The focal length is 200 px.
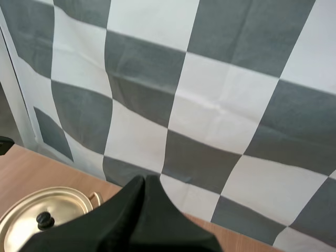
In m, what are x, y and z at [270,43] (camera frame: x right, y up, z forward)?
(0.151, 0.126, 0.301)

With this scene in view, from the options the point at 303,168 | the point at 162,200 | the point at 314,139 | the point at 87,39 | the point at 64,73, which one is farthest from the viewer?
the point at 64,73

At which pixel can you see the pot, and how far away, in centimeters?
(37, 223), 38.5 centimeters

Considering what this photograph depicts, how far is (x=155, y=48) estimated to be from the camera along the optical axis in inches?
14.35

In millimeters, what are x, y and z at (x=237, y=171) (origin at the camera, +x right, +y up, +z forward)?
(145, -93, 434)

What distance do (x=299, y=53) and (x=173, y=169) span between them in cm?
34.8

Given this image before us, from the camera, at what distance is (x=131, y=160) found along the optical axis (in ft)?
1.73

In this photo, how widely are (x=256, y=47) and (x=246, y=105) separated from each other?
0.09 meters

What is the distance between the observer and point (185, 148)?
44.1cm

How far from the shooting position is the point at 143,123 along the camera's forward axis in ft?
1.49

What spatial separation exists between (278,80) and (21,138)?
0.84m

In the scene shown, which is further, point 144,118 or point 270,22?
point 144,118

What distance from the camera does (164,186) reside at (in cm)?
52.5

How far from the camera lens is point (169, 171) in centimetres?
51.0

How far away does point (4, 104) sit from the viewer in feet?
3.58

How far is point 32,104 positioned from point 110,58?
1.266 feet

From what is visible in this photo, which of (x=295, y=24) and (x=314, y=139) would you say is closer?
(x=295, y=24)

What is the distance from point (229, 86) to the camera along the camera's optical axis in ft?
1.12
